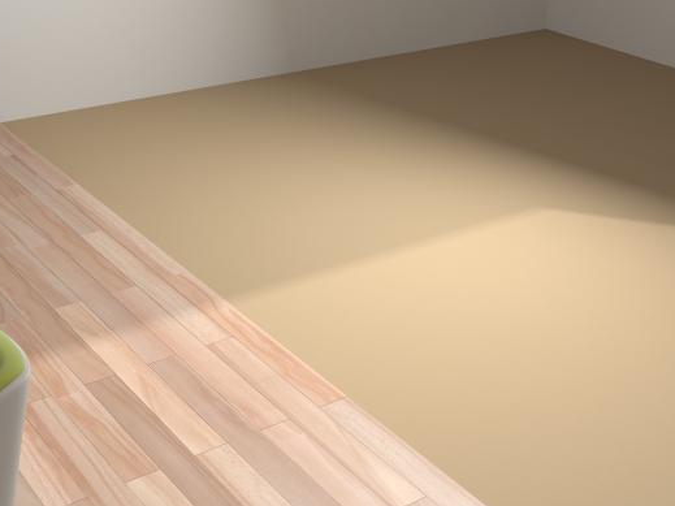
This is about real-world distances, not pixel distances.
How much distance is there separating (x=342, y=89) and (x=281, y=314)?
2181 mm

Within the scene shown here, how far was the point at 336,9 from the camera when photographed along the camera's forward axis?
5.56m

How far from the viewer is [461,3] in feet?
19.8

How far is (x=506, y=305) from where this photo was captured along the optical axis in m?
3.43

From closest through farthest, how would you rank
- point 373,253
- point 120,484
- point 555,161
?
point 120,484, point 373,253, point 555,161

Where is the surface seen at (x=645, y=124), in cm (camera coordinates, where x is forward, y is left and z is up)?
(496, -135, 56)

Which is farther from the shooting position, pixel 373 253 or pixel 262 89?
pixel 262 89

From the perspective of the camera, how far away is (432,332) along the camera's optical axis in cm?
328

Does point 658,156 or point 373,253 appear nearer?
point 373,253

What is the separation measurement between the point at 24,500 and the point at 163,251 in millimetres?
1221

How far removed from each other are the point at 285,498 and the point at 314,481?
0.27 feet

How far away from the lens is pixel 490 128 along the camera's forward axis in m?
4.87

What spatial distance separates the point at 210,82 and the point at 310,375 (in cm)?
255

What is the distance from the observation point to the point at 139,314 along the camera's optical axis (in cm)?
334

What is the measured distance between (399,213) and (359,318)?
2.49 ft

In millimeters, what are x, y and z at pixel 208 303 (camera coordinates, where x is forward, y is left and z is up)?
(3401, 369, -139)

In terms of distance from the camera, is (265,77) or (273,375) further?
(265,77)

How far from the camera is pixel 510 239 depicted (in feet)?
12.6

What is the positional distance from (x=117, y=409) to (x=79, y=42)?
238 centimetres

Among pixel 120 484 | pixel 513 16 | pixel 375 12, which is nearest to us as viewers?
pixel 120 484

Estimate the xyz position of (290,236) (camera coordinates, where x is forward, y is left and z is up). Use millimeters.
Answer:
(3834, 153, 59)

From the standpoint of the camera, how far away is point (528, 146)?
184 inches

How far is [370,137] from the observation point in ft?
15.5
